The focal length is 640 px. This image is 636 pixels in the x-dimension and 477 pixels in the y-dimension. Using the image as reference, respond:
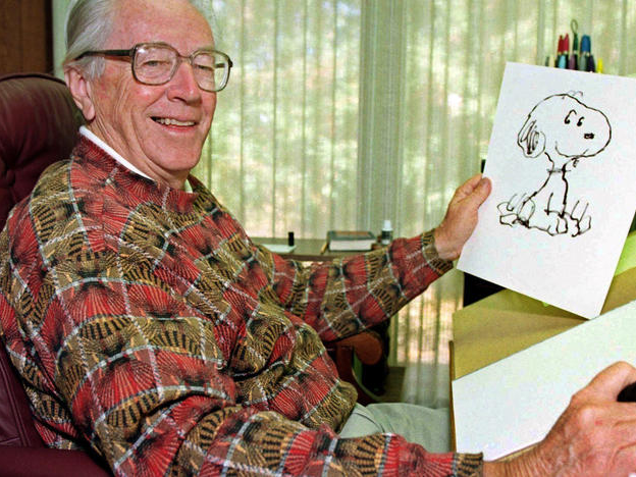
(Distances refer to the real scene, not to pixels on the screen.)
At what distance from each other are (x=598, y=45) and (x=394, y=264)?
1.80 m

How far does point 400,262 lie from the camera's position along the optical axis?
1315 mm

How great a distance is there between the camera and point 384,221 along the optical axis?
260 centimetres

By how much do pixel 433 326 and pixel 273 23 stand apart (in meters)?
1.49

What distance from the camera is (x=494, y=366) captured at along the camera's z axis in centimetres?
85

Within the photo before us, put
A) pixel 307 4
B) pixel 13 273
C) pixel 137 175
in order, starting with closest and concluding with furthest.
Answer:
1. pixel 13 273
2. pixel 137 175
3. pixel 307 4

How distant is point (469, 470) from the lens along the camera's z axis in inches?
24.8

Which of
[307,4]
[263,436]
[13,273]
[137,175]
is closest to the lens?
[263,436]

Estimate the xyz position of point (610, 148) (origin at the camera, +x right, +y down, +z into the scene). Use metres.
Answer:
(0.41, -0.13, 0.88)

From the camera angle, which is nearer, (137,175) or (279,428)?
(279,428)

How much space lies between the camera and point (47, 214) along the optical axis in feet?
2.81

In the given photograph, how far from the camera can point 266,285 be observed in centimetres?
122

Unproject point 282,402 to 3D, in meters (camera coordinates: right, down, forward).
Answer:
(-0.06, 0.26, 1.02)

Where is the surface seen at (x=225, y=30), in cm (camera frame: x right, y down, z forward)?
(-39, -89, 271)

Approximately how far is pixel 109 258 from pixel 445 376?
2.25m

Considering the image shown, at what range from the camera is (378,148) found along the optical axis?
2.75 m

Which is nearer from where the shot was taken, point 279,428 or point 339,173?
point 279,428

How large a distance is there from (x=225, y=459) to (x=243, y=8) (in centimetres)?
238

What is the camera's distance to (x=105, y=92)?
105cm

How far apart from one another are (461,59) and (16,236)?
86.6 inches

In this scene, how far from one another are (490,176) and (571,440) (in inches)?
22.5

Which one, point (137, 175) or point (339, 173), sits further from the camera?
point (339, 173)

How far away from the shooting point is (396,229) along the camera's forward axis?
9.17 ft
